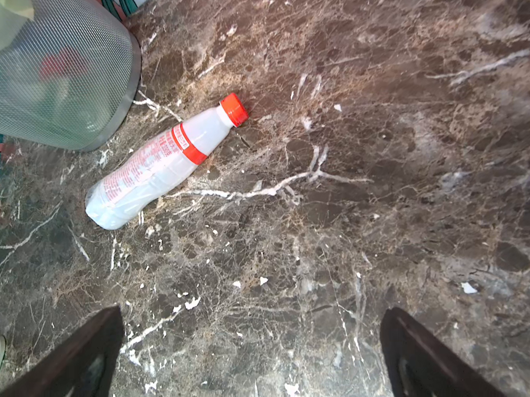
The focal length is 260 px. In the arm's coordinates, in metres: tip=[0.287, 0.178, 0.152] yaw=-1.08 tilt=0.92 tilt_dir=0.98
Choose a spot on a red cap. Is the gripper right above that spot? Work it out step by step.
Red cap: at (231, 103)
Going straight down, the gripper lands at: (337, 288)
Offset right in the image ~ -0.080 m
Offset up in the image ~ 0.164 m
Image right, in the arm's axes = (cos(yaw), sin(yaw)) = (cos(-1.08), sin(-1.08)) = (0.471, -0.882)
Image up, in the arm's axes = (-sin(yaw), cos(yaw)) = (0.882, 0.471)
Move = offset right * image right + offset up * image up = -0.080 * (0.471, -0.882) + 0.164 * (0.882, 0.471) = (0.107, 0.148) m
Goal = tip + move = (0.287, 0.178) + (0.107, 0.148) = (0.394, 0.326) m
Length of the move = sqrt(0.107**2 + 0.148**2) = 0.183 m
Lined up (within 0.02 m)? 0.183 >= 0.02, so no
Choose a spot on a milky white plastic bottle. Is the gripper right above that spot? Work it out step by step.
Milky white plastic bottle: at (163, 163)
Going straight down, the gripper lands at: (337, 288)
Offset right in the image ~ -0.150 m
Offset up in the image ~ 0.111 m
Image right, in the arm's axes = (cos(yaw), sin(yaw)) = (cos(-1.08), sin(-1.08)) = (0.471, -0.882)
Image up, in the arm's axes = (-sin(yaw), cos(yaw)) = (0.882, 0.471)
Move = offset right * image right + offset up * image up = -0.150 * (0.471, -0.882) + 0.111 * (0.882, 0.471) = (0.027, 0.185) m
Goal = tip + move = (0.287, 0.178) + (0.027, 0.185) = (0.314, 0.363) m
Length of the move = sqrt(0.027**2 + 0.185**2) = 0.187 m
Lined up (within 0.02 m)? 0.187 >= 0.02, so no
